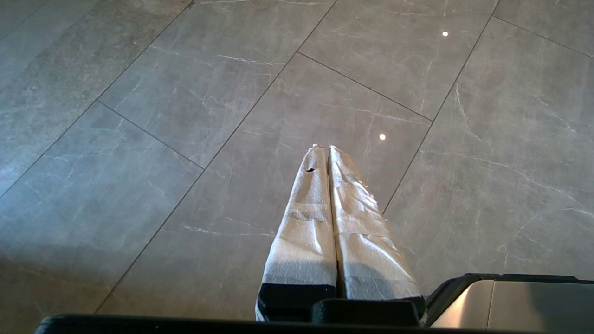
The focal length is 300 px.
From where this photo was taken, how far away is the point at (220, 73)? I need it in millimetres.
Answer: 830
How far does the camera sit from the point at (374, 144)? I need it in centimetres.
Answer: 75.0
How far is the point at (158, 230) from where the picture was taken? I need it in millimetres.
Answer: 689
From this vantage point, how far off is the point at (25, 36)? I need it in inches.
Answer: 35.1
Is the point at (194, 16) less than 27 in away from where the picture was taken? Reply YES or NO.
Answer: NO
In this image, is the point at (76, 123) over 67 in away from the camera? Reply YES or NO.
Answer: NO
